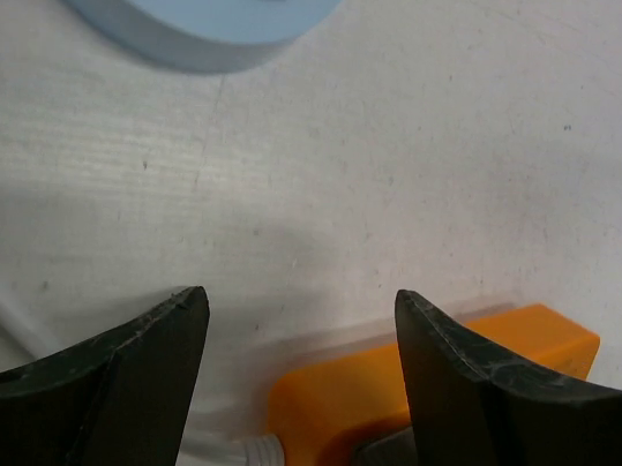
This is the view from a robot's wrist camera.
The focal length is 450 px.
depth of point x=20, y=336 relative to point x=524, y=442, how much more
Answer in inches. A rough figure will do.
3

depth of point x=585, y=348 relative to point x=19, y=354, how much more
Answer in inches. A rough figure will do.
3

depth of point x=524, y=172 relative to point x=47, y=413, how much more
Answer in inches. A rough figure will do.
7

Could you tell me how far apart point x=585, y=348 and point x=524, y=442 really are, in inches? A rough figure will do.
7

